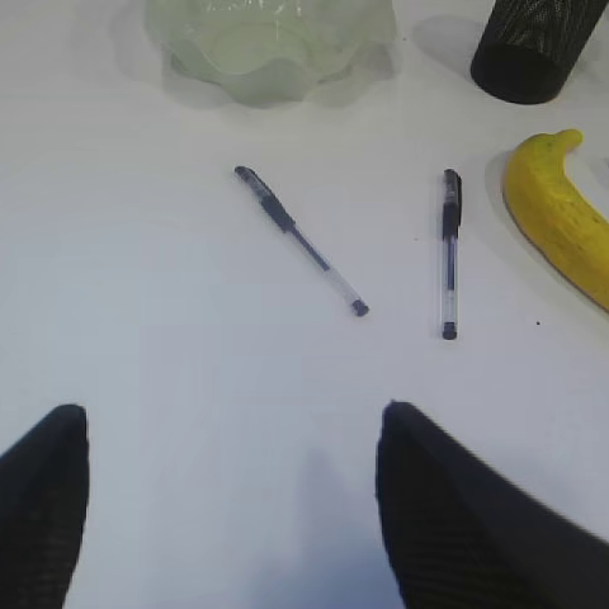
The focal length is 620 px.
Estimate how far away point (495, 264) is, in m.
0.433
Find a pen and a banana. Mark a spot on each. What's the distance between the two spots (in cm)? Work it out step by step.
Pen: at (269, 203), depth ~ 45.3 cm
Banana: at (585, 248), depth ~ 40.4 cm
Offset in the image plane ~ 20.1 cm
Depth offset = 45.3 - 40.4 = 4.9 cm
Straight-line distance = sqrt(offset in the image plane**2 + depth offset**2) = sqrt(20.1**2 + 4.9**2) = 20.7 cm
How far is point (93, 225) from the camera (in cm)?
44.3
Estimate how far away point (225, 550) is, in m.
0.316
